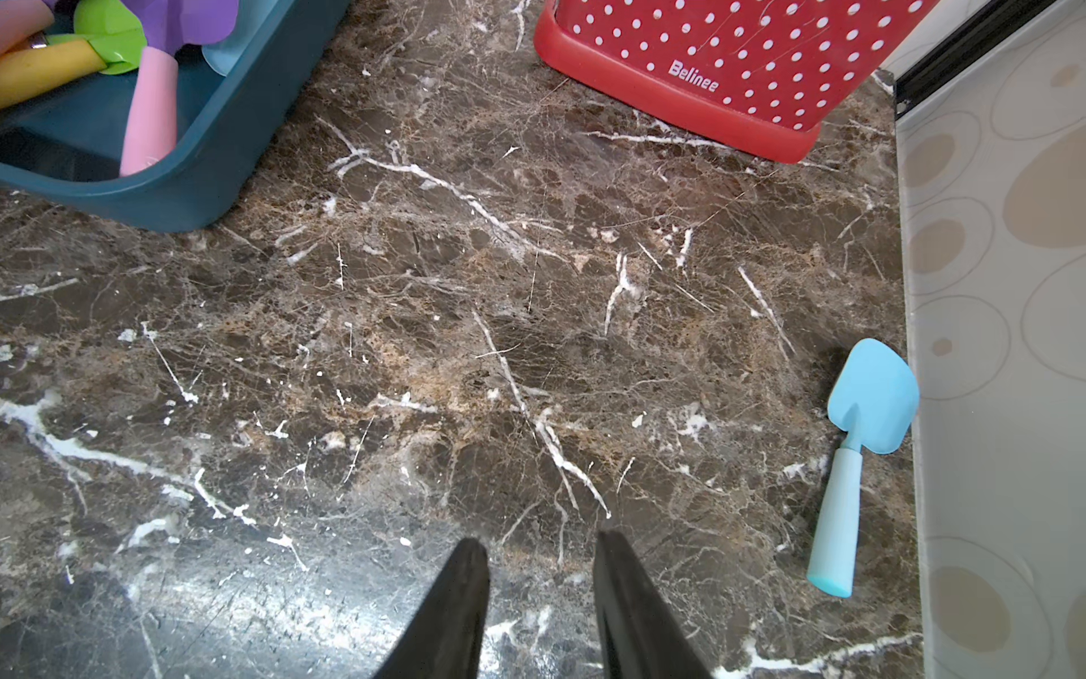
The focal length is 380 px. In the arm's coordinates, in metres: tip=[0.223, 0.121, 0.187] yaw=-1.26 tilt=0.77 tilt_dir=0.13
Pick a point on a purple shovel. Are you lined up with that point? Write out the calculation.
Purple shovel: at (179, 22)
Where the gripper would land if lowered vertically: (498, 494)
Offset right in the image ≈ -0.240 m
Offset up in the image ≈ 0.296 m
Image right, in the arm's axes = (cos(yaw), sin(yaw)) = (cos(-1.26), sin(-1.26)) = (0.306, -0.952)
Image up, in the arm's axes = (-sin(yaw), cos(yaw)) = (0.952, 0.306)
Move = offset right × image right + offset up × image up = -0.240 × (0.306, -0.952) + 0.296 × (0.952, 0.306) = (0.208, 0.319) m
Goal = tip + move = (0.223, 0.121) + (0.208, 0.319) = (0.431, 0.440) m
Length of the move = √(0.208² + 0.319²) = 0.381 m
Lined up (within 0.02 m)? 0.381 ≥ 0.02, so no
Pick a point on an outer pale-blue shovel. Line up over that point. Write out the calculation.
Outer pale-blue shovel: at (877, 392)
Where the gripper would land if lowered vertically: (498, 494)
Offset right in the image ≈ 0.312 m
Offset up in the image ≈ 0.074 m
Image right, in the arm's axes = (cos(yaw), sin(yaw)) = (cos(-1.26), sin(-1.26)) = (0.306, -0.952)
Image up, in the arm's axes = (-sin(yaw), cos(yaw)) = (0.952, 0.306)
Move = offset right × image right + offset up × image up = 0.312 × (0.306, -0.952) + 0.074 × (0.952, 0.306) = (0.166, -0.274) m
Goal = tip + move = (0.223, 0.121) + (0.166, -0.274) = (0.389, -0.153) m
Length of the move = √(0.166² + (-0.274)²) = 0.320 m
Lined up before moving (within 0.02 m)? 0.320 ≥ 0.02, so no
